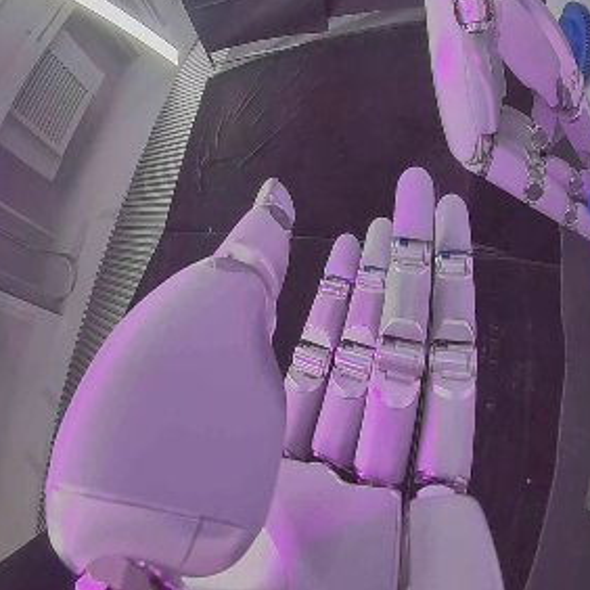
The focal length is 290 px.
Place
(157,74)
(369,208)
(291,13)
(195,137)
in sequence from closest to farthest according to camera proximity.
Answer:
(369,208) < (291,13) < (195,137) < (157,74)

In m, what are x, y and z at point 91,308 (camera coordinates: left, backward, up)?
(1.170, -1.351, -0.064)

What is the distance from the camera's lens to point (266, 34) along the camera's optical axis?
1067 millimetres

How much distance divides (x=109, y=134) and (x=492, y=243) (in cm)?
224.3

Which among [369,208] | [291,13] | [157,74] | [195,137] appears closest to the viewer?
[369,208]

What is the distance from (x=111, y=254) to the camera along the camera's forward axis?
1.365 metres

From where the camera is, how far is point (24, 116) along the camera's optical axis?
43.50 inches

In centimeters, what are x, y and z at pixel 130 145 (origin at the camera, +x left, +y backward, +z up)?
(112.1, -164.1, 85.1)

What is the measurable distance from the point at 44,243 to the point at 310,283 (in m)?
1.774

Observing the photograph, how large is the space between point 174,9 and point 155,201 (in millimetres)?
1672

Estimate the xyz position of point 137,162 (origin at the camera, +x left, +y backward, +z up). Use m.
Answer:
(1.033, -1.605, 0.722)

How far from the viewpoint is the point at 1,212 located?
42.92 inches

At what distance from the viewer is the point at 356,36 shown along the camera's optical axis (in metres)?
0.967

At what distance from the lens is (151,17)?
176.6 centimetres

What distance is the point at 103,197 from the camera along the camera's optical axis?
5.219 ft

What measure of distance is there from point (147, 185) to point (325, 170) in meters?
1.029

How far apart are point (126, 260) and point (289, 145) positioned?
952mm

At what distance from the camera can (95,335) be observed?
4.158ft

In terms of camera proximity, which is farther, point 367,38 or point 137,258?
point 137,258

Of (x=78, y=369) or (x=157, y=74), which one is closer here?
(x=78, y=369)

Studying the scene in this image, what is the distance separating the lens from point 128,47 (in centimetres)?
166.9

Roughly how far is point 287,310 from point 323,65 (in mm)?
798

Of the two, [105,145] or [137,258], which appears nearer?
[137,258]
